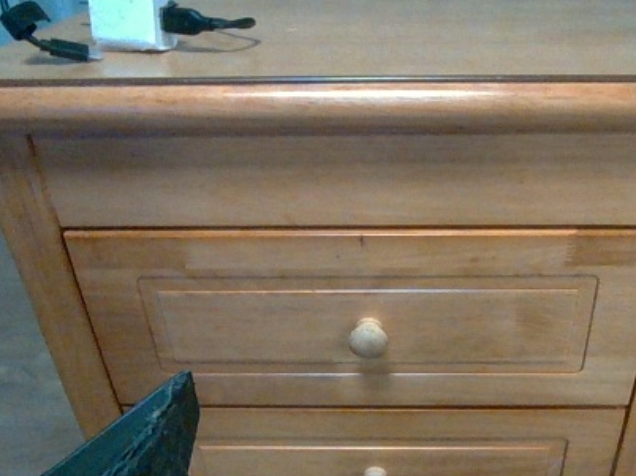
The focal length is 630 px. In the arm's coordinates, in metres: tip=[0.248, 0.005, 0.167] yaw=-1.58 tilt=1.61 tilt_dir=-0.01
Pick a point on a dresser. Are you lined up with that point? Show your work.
Dresser: at (418, 215)
Where the gripper would land, going straight down: below the image
Offset right in the image ≈ 0.000 m
Offset up in the image ≈ 0.266 m
Image right, in the arm's axes = (cos(yaw), sin(yaw)) = (cos(-1.58), sin(-1.58)) = (-0.009, -1.000)
Image up, in the arm's axes = (-sin(yaw), cos(yaw)) = (1.000, -0.009)
Move = offset right * image right + offset up * image up = 0.000 * (-0.009, -1.000) + 0.266 * (1.000, -0.009) = (0.266, -0.002) m
Target = tip + move = (0.248, 0.005) + (0.266, -0.002) = (0.514, 0.003) m
Distance to move = sqrt(0.266^2 + (-0.002)^2) = 0.266 m
Lined up (within 0.02 m)? 0.266 >= 0.02, so no
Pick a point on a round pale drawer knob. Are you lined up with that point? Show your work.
Round pale drawer knob: at (369, 340)
Where the gripper would land, going straight down: below the image
Offset right in the image ≈ -0.032 m
Offset up in the image ≈ 0.253 m
Image right, in the arm's axes = (cos(yaw), sin(yaw)) = (cos(-1.58), sin(-1.58)) = (-0.009, -1.000)
Image up, in the arm's axes = (-sin(yaw), cos(yaw)) = (1.000, -0.009)
Move = offset right * image right + offset up * image up = -0.032 * (-0.009, -1.000) + 0.253 * (1.000, -0.009) = (0.253, 0.030) m
Target = tip + move = (0.248, 0.005) + (0.253, 0.030) = (0.501, 0.035) m
Distance to move = sqrt(0.253^2 + 0.030^2) = 0.255 m
Lined up (within 0.02 m)? 0.255 >= 0.02, so no
